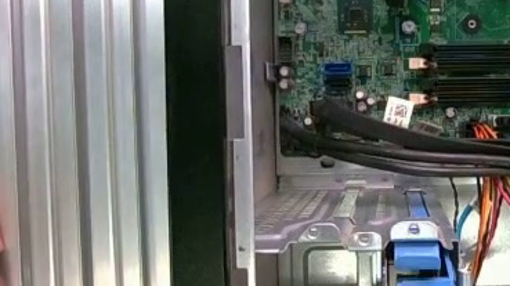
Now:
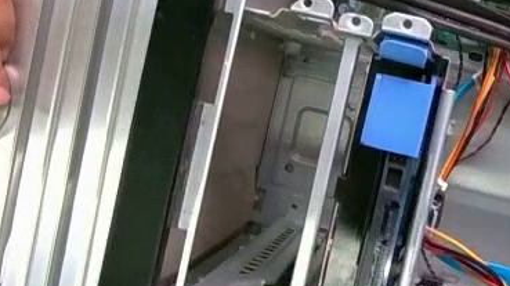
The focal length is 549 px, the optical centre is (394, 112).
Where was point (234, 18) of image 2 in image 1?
[248, 272]
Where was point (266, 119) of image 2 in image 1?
[274, 273]
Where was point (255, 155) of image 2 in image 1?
out of view
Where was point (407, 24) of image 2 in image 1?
[413, 230]
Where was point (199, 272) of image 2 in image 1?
out of view
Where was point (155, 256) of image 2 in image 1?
out of view
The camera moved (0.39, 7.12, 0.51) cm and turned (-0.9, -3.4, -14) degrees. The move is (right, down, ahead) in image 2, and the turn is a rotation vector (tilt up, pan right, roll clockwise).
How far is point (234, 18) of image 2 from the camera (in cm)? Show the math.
Match in image 1: (248, 272)
Lens distortion: small
Without the rotation = (248, 272) rotated by (0.9, 3.4, 14) degrees = (250, 225)
Disparity in y = 225 - 18 = 207 px
Pixels from centre = 225 - 112 = 113 px
Depth = (focal length * move down - pixels from centre * move ahead) / disparity = (549 * 7.12 - 113 * 0.51) / 207 = (3908.88 - 57.63) / 207 = 3851.25 / 207 = 18.6 cm
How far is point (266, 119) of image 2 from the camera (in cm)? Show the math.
Match in image 1: (274, 273)
Lens distortion: small
Without the rotation = (274, 273) rotated by (0.9, 3.4, 14) degrees = (274, 232)
Disparity in y = 232 - 119 = 113 px
Pixels from centre = 232 - 112 = 120 px
Depth = (focal length * move down - pixels from centre * move ahead) / disparity = (549 * 7.12 - 120 * 0.51) / 113 = (3908.88 - 61.2) / 113 = 3847.68 / 113 = 34.1 cm
